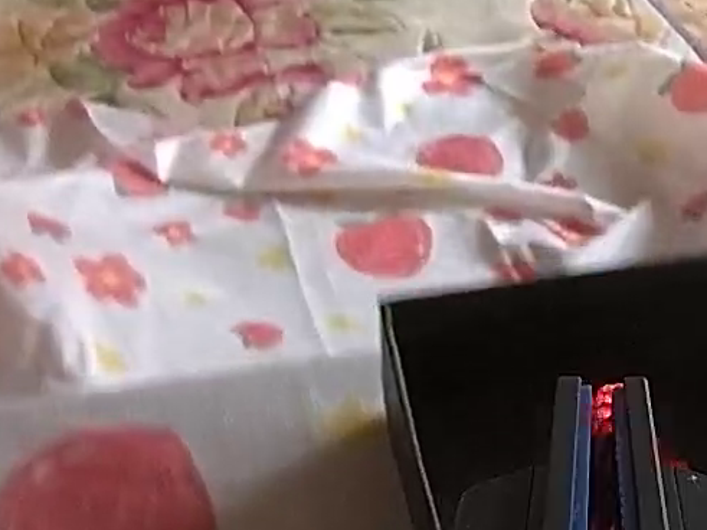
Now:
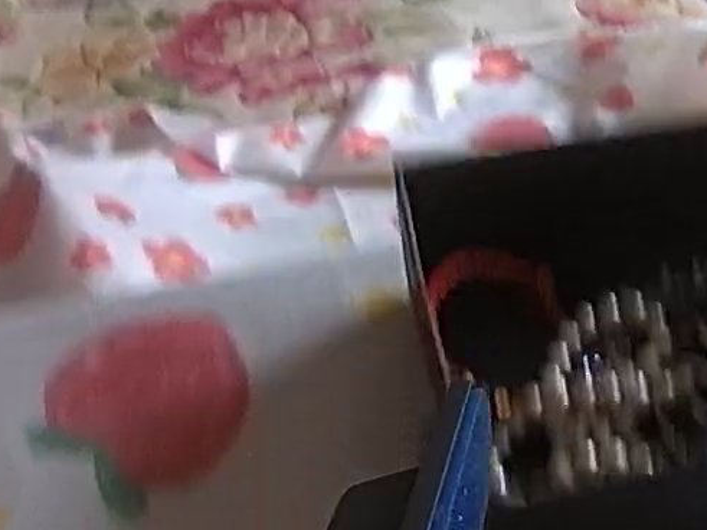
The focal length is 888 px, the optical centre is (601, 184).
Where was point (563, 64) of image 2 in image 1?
[517, 80]
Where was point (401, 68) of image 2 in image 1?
[349, 74]
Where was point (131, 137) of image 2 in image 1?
[67, 135]
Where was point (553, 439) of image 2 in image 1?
out of view
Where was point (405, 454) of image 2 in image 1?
out of view
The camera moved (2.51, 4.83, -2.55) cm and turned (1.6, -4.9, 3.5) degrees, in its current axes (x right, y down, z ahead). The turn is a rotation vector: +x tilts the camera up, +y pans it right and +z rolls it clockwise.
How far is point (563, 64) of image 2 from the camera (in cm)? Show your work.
Same point in image 1: (517, 80)
Lens distortion: small
With the camera's turn undone = (517, 80) rotated by (-1.6, 4.9, -3.5) degrees = (588, 108)
Shift in y = 108 - 64 = 44 px
Pixels from centre = 108 - 184 = -76 px
Depth = (focal length * move down - pixels from centre * move ahead) / shift = (888 * 4.83 - (-76) * (-2.55)) / 44 = (4289.04 - 193.8) / 44 = 4095.24 / 44 = 93.1 cm
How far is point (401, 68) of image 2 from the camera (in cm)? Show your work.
Same point in image 1: (349, 74)
Lens distortion: too large to triangulate
Estimated depth ≈ 92.4 cm
